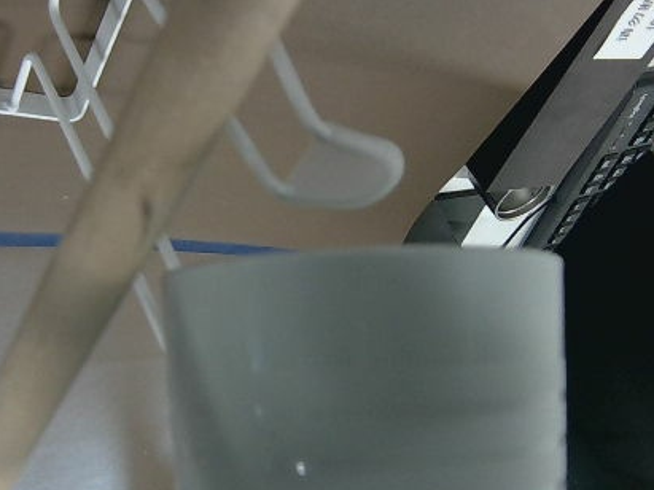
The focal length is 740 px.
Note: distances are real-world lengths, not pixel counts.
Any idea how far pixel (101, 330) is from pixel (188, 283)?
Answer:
approx. 3.4 cm
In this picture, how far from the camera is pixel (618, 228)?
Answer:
approx. 50.1 cm
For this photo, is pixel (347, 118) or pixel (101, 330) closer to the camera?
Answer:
pixel (101, 330)
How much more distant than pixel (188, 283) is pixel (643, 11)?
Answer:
approx. 37.7 cm
